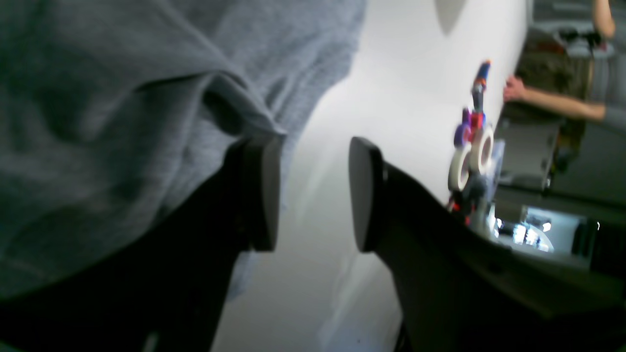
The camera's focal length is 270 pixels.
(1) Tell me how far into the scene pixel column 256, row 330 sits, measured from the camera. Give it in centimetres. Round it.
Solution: 24 cm.
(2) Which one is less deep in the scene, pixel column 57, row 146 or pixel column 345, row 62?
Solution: Pixel column 57, row 146.
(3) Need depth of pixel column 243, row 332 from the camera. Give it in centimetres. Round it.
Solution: 23 cm.
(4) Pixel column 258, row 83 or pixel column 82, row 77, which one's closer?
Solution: Pixel column 82, row 77.
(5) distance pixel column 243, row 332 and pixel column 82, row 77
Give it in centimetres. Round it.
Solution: 21 cm.
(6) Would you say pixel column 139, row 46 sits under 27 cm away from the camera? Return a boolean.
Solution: True
